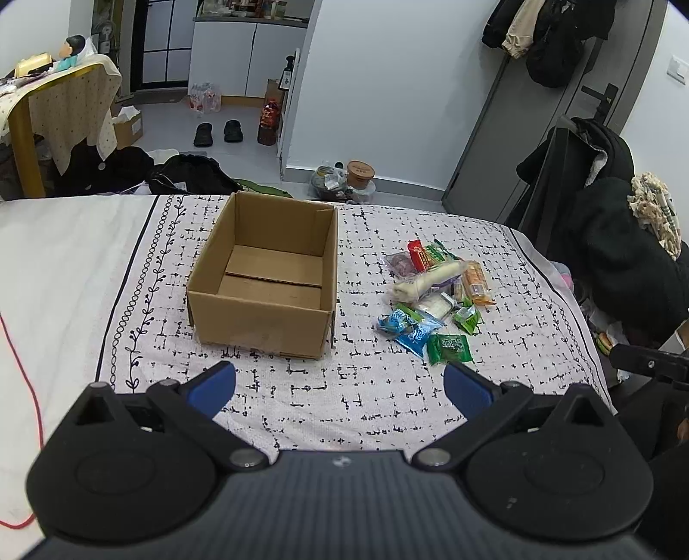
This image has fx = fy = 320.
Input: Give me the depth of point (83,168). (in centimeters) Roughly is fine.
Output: Looks like 94 centimeters.
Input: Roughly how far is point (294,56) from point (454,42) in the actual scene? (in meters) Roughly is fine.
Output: Just about 0.81 meters.
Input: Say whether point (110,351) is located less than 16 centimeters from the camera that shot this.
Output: nope
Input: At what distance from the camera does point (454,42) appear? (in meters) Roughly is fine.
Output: Around 1.09 meters.
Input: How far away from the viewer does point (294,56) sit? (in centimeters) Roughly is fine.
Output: It's roughly 133 centimeters from the lens.
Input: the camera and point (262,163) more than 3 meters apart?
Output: nope
